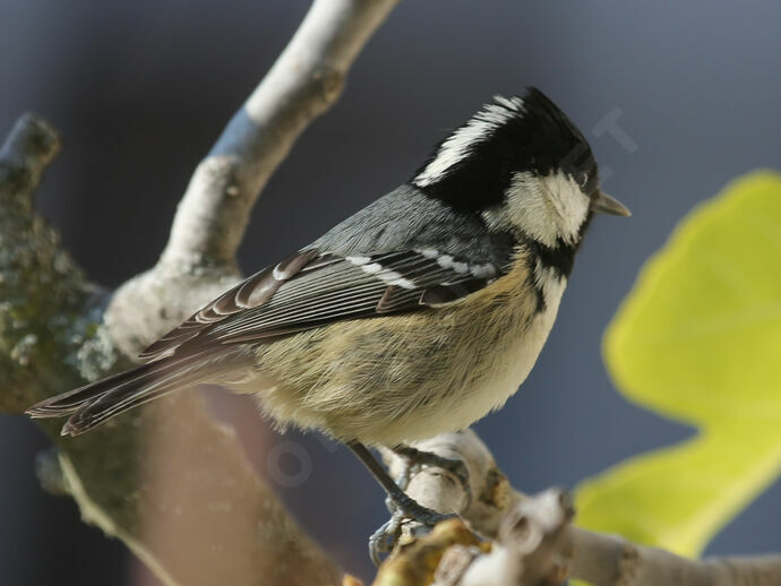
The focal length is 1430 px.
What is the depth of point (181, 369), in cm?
21.9
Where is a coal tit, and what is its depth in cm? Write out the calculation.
Location: (396, 296)
Endpoints: (66, 432), (595, 183)
Apparent size = sqrt((595 - 66)^2 + (432 - 183)^2) = 585 px
True size: about 9.6 cm
Depth = focal length * true size / apparent size = 1430 * 9.6 / 585 = 23.5 cm
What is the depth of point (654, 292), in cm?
19.3
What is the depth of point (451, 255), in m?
0.24
